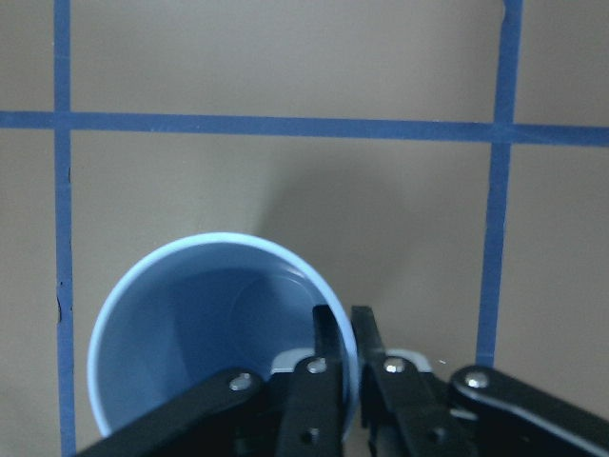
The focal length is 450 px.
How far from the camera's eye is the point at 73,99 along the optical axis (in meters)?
0.25

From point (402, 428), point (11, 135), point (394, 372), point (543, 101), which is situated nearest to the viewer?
point (402, 428)

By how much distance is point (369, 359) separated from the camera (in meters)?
0.12

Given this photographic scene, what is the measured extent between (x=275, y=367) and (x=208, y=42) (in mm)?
188

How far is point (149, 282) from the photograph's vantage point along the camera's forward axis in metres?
0.16

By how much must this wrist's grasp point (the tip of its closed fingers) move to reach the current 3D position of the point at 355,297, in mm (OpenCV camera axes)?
(12, 0, 86)

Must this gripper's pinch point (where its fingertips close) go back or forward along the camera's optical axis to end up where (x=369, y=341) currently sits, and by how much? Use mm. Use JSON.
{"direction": "back", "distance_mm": 22}

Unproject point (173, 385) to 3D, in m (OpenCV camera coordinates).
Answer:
(-0.056, 0.064, 0.180)

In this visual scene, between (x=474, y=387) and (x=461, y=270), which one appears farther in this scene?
(x=461, y=270)

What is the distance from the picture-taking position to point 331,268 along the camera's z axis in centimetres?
24.5

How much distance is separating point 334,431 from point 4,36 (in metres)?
0.28

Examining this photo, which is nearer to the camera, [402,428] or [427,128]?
[402,428]

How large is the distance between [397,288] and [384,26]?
138 millimetres

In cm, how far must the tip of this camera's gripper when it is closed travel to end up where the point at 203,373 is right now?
8.0

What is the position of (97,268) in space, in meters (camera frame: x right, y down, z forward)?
(-0.125, 0.024, 0.259)

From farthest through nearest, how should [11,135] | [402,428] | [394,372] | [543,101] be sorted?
1. [11,135]
2. [543,101]
3. [394,372]
4. [402,428]

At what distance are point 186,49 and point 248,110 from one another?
0.156ft

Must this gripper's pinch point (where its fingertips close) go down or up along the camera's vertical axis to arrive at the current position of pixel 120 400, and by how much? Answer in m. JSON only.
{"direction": "down", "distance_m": 0.021}

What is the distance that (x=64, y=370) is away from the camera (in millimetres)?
268

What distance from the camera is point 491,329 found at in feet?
0.79

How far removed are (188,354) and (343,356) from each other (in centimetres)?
9.1

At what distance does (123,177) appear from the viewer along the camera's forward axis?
25.2 cm

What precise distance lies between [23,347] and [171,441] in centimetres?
23.5

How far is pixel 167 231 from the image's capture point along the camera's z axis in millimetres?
253

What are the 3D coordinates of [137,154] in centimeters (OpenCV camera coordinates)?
(-9.8, -4.1, 25.0)

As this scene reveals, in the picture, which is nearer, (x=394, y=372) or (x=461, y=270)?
(x=394, y=372)

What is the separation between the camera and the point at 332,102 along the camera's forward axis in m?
0.24
